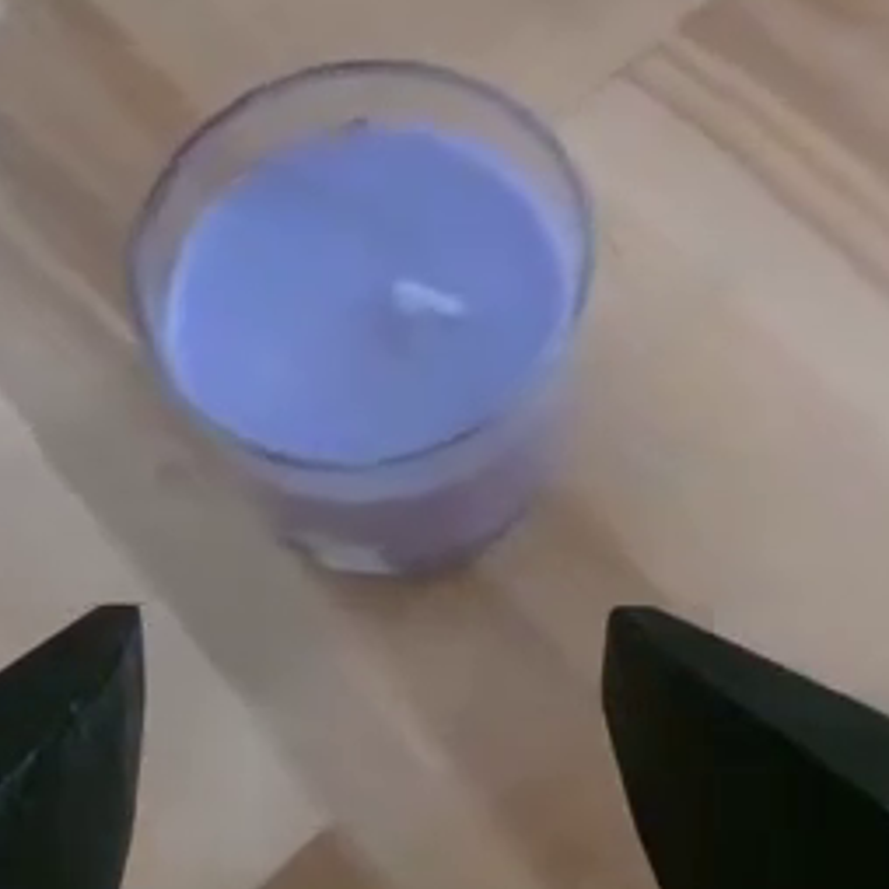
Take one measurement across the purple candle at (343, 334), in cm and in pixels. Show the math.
Physical size ≈ 5.4 cm
Endpoints: (215, 443), (565, 147)
Size in the image = √((565 − 215)² + (443 − 147)²) = 458 px
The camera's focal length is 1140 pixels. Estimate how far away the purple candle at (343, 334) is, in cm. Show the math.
Distance = focal length × physical size ÷ size in the image = 1140 × 5.4 ÷ 458 = 13.4 cm
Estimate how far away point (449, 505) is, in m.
0.131
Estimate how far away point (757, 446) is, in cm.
15.3
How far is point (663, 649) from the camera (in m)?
0.093
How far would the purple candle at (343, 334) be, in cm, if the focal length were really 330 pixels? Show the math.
Distance = focal length × physical size ÷ size in the image = 330 × 5.4 ÷ 458 = 3.9 cm
